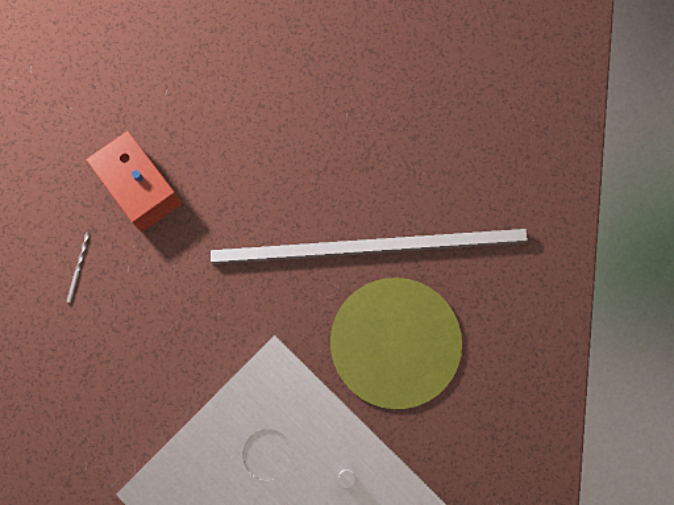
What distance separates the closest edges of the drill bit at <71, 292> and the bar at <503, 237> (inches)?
3.9 inches.

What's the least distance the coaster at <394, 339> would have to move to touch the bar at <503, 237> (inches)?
0.8 inches.

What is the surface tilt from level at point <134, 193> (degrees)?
0 deg.

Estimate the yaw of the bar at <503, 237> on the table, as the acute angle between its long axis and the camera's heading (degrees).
88 deg.

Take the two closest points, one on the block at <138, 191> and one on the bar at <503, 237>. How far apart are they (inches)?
1.9 inches.

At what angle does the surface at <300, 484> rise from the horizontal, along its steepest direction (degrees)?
0 deg.

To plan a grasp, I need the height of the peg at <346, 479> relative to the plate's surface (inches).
1.0 inches.

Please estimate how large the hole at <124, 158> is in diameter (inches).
0.3 inches.

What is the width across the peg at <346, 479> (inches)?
0.5 inches.

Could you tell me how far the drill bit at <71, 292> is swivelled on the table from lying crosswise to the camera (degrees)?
79 deg.

